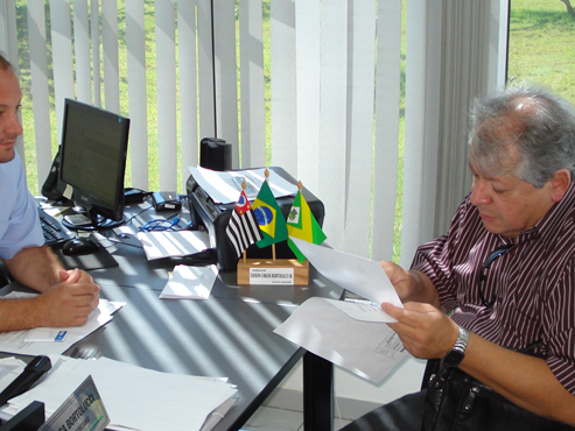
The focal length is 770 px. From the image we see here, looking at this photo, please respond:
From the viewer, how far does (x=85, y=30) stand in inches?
122

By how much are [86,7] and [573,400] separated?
2.41 metres

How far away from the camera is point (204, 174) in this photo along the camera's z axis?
2436 mm

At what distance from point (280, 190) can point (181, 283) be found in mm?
461

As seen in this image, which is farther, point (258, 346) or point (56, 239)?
point (56, 239)

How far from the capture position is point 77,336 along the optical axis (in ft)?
5.67

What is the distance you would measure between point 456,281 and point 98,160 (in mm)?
1181

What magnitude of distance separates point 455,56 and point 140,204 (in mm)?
1235

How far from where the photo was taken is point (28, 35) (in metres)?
3.18

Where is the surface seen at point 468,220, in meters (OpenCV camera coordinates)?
(0.45, 0.01, 1.96)

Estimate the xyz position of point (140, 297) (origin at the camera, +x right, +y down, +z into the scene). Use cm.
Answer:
(-38, 21, 199)

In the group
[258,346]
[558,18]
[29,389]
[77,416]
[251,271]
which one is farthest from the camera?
[558,18]

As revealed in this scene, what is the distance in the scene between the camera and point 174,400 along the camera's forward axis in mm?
1434

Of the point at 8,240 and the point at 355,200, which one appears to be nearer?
the point at 8,240

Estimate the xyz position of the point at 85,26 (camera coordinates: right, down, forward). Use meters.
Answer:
(-0.83, -0.78, 3.10)

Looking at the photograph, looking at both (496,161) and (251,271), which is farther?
(251,271)

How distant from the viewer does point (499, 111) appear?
1.62m

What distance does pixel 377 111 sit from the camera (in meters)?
2.79

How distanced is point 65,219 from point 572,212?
171 centimetres

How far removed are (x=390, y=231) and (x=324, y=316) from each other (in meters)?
1.22

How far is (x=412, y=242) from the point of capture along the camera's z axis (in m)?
2.87

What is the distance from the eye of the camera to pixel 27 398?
4.57 feet

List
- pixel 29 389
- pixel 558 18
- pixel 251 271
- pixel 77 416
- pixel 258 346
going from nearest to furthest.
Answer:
pixel 77 416 < pixel 29 389 < pixel 258 346 < pixel 251 271 < pixel 558 18
